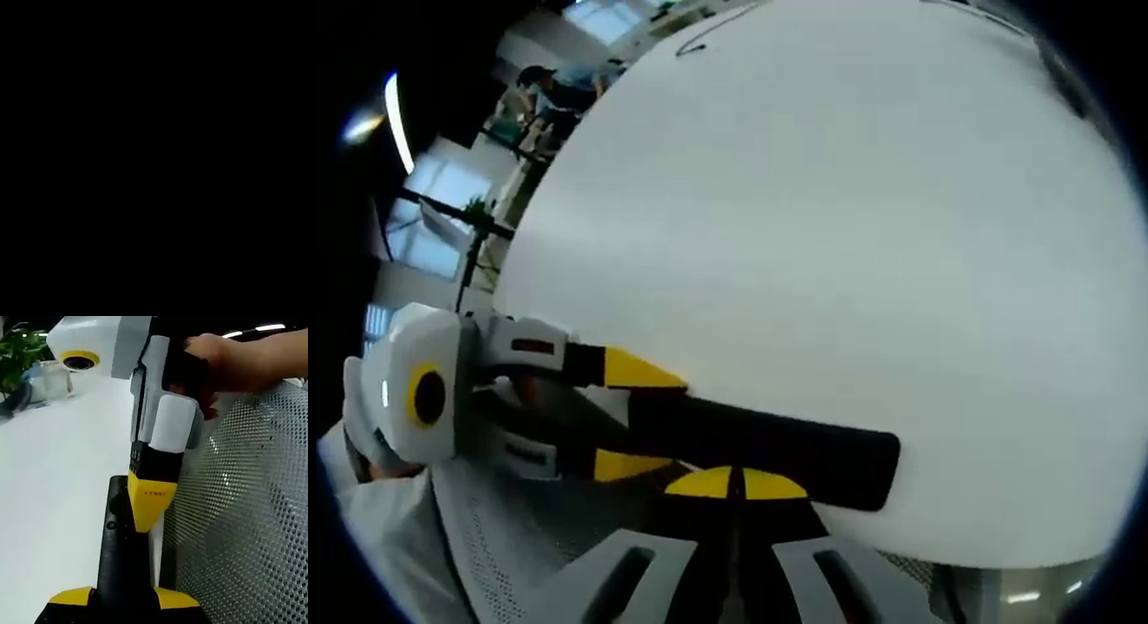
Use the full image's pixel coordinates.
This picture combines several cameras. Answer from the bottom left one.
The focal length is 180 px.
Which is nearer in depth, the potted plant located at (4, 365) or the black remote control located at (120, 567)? It looks like the black remote control is nearer.
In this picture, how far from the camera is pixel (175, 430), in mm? Pixel (175, 430) sits about 95 mm away.
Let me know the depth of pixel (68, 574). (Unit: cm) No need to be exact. Approximately 12 cm.
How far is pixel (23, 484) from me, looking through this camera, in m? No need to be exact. I'd say 0.19 m.
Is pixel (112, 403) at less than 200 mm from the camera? no
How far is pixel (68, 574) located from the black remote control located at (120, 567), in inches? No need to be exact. Looks like 2 in.
